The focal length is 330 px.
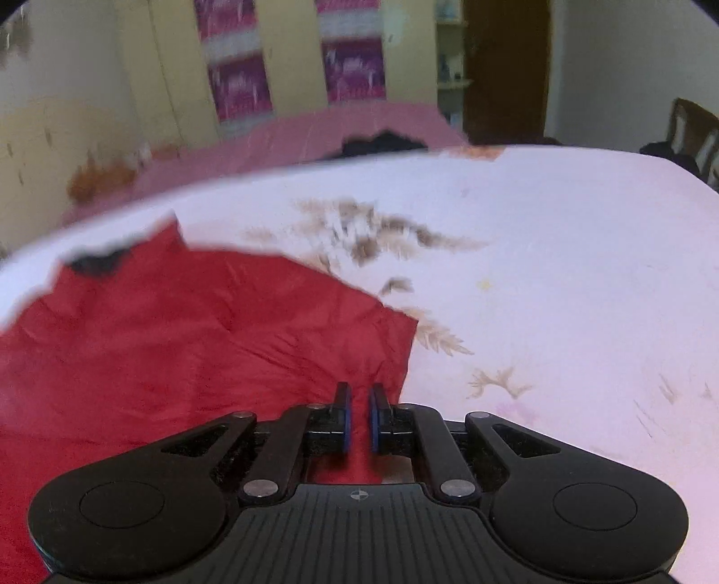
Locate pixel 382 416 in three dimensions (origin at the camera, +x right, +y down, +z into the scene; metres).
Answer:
(0.006, 0.033, 0.100)

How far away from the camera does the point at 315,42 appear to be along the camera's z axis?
156.9 cm

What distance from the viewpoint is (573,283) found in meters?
0.224

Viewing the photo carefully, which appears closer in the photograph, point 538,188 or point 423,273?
point 423,273

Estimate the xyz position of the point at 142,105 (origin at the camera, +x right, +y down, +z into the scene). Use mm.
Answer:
(-1515, -1409, 1614)

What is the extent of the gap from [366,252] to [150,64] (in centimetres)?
240.0

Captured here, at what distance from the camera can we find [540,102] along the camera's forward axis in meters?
2.225

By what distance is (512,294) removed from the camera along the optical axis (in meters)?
0.222

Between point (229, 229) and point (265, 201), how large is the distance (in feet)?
0.191

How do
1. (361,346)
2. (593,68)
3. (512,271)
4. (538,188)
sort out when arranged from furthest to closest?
1. (593,68)
2. (538,188)
3. (512,271)
4. (361,346)

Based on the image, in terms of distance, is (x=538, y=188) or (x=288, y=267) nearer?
(x=288, y=267)

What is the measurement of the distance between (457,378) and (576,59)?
2.963 metres

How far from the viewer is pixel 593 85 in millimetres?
1612

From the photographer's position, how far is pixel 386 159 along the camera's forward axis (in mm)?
400

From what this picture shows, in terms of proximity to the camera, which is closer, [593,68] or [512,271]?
[512,271]

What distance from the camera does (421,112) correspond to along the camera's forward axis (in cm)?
142.9

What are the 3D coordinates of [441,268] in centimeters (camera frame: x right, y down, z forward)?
(5.9, -3.1, 24.6)

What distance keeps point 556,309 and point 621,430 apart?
0.098 meters

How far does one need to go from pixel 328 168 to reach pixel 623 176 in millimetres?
434

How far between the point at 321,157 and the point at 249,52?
129.9 centimetres

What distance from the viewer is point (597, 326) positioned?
0.635 feet

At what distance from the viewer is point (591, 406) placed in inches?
6.14

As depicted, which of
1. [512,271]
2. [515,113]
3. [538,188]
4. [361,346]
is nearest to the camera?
[361,346]
